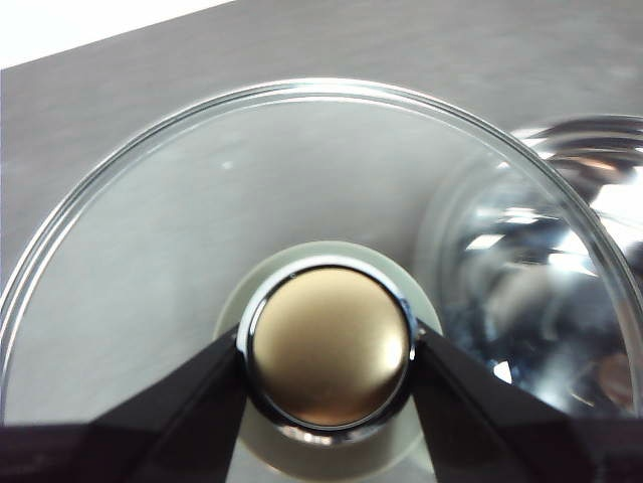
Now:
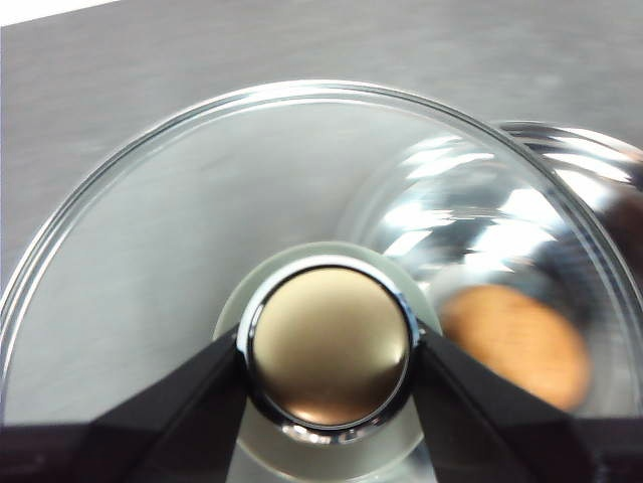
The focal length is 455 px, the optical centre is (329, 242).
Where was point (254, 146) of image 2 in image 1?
[320, 149]
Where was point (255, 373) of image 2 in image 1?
on the gripper
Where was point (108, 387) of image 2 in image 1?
hidden
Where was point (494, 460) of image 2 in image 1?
on the gripper
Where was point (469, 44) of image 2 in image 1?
[535, 39]
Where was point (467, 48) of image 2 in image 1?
[533, 43]
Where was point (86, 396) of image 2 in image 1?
hidden
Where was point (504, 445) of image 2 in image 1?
on the gripper
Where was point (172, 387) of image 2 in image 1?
on the gripper
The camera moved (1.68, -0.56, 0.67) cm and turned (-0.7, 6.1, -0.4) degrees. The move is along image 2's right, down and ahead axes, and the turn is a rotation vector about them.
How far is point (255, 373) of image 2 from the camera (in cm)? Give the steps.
Same point in image 1: it moves with the camera, so can't triangulate
Depth: about 10.4 cm
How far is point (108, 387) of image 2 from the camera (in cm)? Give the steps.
Same point in image 1: hidden, so can't triangulate
Depth: about 36.7 cm
